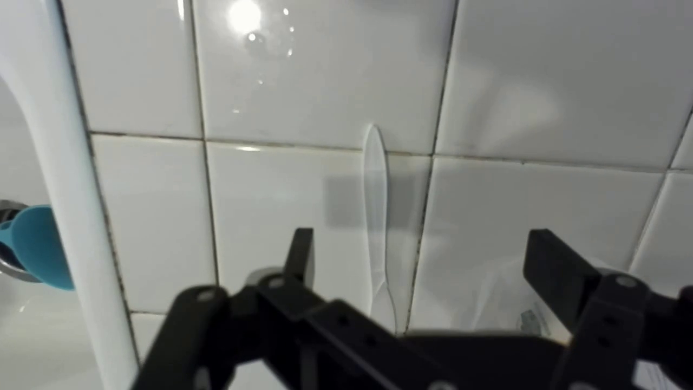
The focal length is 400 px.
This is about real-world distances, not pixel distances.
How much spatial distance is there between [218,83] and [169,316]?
0.392ft

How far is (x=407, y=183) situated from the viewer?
202mm

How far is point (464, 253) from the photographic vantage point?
217 mm

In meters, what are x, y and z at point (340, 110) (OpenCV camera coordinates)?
(-0.004, -0.040, 0.188)

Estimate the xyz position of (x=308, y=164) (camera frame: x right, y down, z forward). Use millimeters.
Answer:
(-20, -16, 200)

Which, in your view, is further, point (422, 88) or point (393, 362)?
point (422, 88)

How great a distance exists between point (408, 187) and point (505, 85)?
6.5cm

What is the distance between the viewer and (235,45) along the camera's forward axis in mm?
177

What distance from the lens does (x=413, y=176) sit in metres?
0.20

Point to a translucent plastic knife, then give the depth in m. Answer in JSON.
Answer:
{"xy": [374, 200], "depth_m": 0.207}

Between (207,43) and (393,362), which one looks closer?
(393,362)

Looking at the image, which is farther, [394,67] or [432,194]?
[432,194]

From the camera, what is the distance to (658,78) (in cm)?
17.6

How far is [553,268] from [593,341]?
0.06 metres

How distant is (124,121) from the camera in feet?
0.64

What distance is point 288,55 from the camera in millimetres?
178

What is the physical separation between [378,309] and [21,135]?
427 mm

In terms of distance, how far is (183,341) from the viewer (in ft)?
0.30
